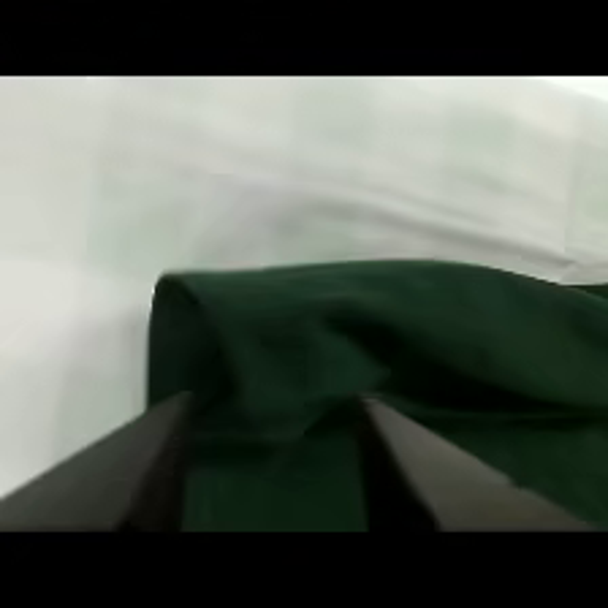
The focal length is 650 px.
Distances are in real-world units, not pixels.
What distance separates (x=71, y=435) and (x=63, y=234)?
8.0cm

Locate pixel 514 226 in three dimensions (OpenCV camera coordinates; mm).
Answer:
(118, -45, 332)

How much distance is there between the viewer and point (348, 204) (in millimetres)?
301

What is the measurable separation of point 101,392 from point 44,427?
2.5cm

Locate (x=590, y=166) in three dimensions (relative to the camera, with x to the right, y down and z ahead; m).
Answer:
(0.164, -0.079, 0.349)

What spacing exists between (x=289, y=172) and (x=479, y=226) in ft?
0.336

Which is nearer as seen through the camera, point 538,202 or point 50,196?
point 50,196

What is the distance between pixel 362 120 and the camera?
30.3 centimetres

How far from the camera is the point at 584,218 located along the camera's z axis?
347mm

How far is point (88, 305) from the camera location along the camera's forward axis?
0.262 m

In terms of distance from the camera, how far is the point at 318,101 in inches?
11.66

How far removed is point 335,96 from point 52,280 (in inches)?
5.89

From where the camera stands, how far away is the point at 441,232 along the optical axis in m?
0.317

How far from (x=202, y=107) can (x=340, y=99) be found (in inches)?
2.58

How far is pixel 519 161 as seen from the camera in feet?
1.094

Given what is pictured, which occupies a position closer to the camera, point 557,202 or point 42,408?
point 42,408

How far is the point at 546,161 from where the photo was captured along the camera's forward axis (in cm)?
33.9

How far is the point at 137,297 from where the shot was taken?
26.9cm

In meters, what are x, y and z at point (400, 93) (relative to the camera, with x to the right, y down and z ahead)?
(0.056, -0.105, 0.310)

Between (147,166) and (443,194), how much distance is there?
0.468 feet
